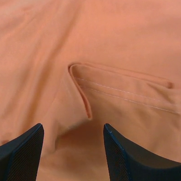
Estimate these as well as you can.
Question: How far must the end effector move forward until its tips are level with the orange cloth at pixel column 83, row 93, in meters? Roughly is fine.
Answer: Something like 0.03 m.

